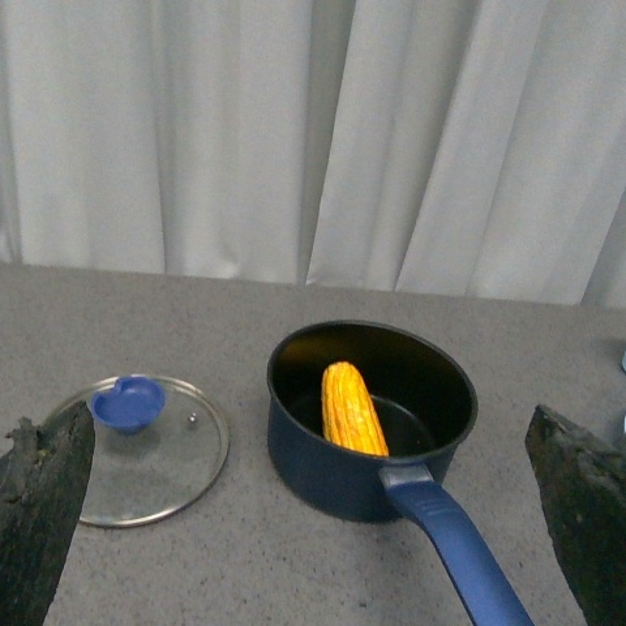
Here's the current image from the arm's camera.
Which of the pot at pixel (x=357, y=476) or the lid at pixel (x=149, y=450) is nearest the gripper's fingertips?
The pot
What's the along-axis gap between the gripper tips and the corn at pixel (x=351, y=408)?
260 mm
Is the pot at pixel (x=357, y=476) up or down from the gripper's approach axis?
Down
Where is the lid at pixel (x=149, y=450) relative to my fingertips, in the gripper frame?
Left: 105 mm, down: 258 mm, forward: 262 mm
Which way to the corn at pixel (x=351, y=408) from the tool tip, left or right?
Right
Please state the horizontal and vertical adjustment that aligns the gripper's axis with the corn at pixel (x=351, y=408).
Right: 68 mm, down: 209 mm
